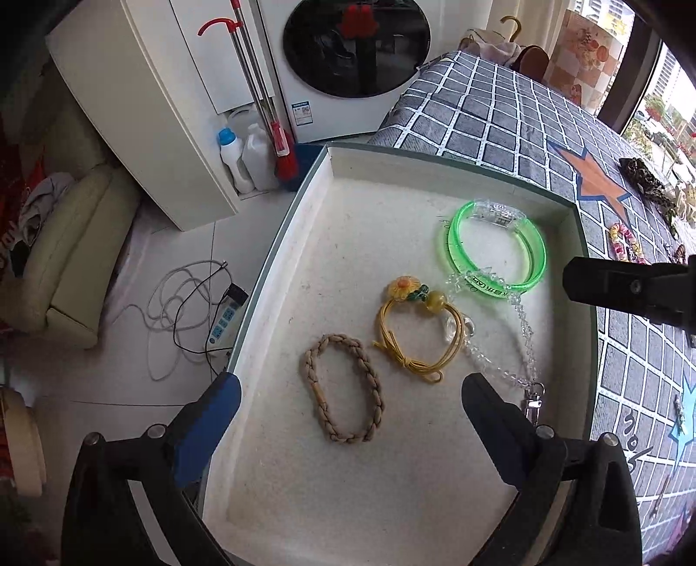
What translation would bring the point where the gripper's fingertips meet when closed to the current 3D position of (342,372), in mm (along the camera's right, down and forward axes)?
(-5, 9, 23)

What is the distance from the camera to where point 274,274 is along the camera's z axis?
0.513ft

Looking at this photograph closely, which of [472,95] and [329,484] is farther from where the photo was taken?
[472,95]

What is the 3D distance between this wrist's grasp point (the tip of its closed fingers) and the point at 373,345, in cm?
3.1

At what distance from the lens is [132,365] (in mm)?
739

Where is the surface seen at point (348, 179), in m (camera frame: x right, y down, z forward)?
(-0.002, -0.098, 0.208)

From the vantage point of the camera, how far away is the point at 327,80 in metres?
0.72

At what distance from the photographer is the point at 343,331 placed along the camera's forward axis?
16.3 centimetres

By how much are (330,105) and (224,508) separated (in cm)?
112.5

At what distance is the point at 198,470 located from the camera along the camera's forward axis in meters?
0.06

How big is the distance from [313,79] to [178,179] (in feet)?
1.91

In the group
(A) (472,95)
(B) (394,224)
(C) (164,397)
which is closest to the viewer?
(B) (394,224)

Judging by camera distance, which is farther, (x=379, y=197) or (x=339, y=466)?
(x=379, y=197)

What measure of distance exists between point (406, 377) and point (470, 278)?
7.5cm

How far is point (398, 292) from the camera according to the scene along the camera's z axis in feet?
0.52

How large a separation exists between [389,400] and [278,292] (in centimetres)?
9.4

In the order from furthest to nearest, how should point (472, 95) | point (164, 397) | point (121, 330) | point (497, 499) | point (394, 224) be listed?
point (121, 330), point (164, 397), point (472, 95), point (394, 224), point (497, 499)

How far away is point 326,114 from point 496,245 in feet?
3.26

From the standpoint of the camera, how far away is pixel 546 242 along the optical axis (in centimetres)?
17.5

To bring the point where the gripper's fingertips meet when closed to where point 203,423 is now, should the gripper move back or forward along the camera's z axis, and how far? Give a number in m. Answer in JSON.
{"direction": "back", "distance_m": 0.059}

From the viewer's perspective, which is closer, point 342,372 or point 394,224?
point 342,372

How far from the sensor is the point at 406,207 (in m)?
0.19

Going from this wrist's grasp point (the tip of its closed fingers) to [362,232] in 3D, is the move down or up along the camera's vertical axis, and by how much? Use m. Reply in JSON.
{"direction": "up", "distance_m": 0.081}

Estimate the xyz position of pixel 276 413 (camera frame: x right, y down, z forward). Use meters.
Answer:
(-0.045, 0.070, 0.148)

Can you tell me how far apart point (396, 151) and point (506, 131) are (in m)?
0.19

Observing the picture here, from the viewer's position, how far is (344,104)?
0.84m

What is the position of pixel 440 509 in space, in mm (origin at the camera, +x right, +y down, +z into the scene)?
(53, 126, 117)
